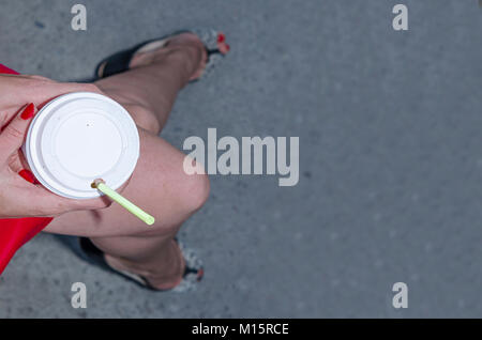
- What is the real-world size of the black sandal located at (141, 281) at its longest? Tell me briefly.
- Maybe 0.210 metres.
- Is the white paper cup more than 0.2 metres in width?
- no
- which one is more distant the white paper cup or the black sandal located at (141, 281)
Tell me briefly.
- I'd go with the black sandal.
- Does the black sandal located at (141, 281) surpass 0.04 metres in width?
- yes
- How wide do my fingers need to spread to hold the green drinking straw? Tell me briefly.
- Around 0.006 metres across.
